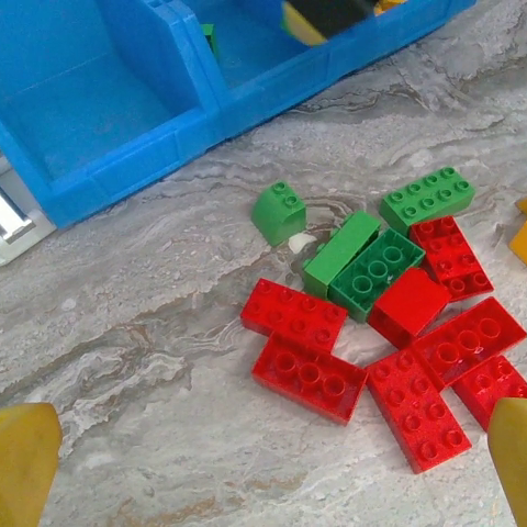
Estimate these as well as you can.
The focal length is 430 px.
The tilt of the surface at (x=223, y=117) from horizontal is 87 deg.
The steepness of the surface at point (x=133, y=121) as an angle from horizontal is 1 deg.
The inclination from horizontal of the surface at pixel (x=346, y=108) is 0 deg.
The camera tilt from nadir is 31 deg.
